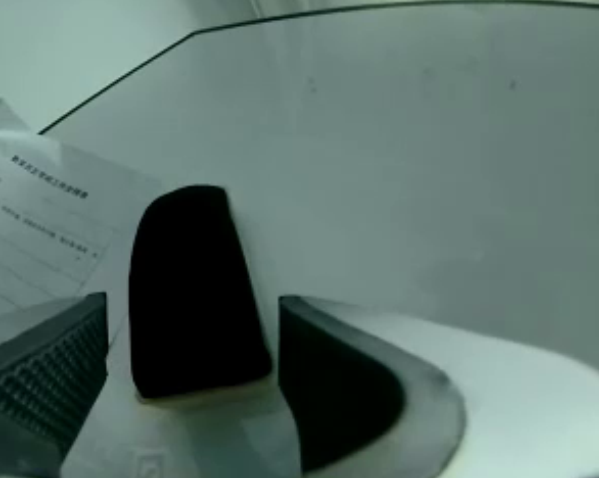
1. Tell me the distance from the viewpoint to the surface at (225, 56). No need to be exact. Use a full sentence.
Judging by eye, the surface at (225, 56) is 41 cm from the camera.
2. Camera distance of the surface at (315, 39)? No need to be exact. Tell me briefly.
The depth of the surface at (315, 39) is 37 cm.
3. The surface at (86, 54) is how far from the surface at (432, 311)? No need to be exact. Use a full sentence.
Between the surface at (432, 311) and the surface at (86, 54), the distance is 189 cm.
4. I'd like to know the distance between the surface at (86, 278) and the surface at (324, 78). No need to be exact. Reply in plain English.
Straight-line distance, the surface at (86, 278) to the surface at (324, 78): 28 cm.
